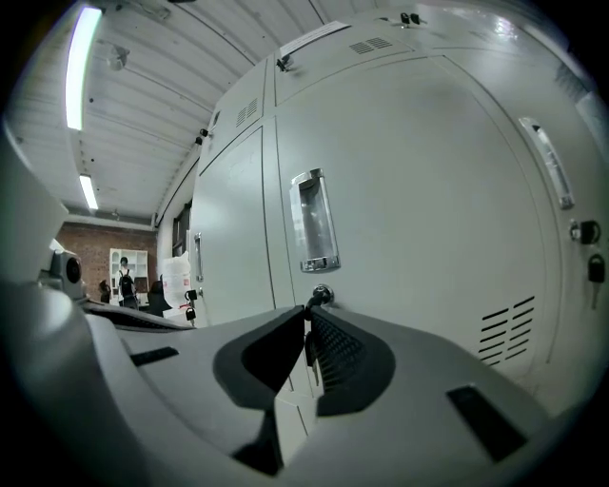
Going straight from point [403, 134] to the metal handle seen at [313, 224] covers 12.9 centimetres.
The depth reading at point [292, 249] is 15.7 centimetres.
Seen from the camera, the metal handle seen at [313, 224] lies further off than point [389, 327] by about 8.1 centimetres.
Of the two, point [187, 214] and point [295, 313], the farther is point [187, 214].
